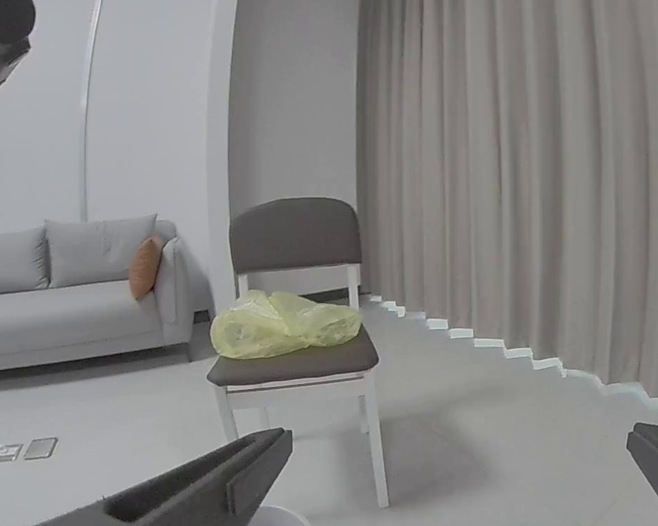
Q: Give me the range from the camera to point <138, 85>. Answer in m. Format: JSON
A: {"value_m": 2.34}
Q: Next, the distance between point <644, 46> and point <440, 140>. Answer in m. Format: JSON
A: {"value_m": 1.29}
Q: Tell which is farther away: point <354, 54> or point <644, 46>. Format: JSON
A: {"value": "point <354, 54>"}
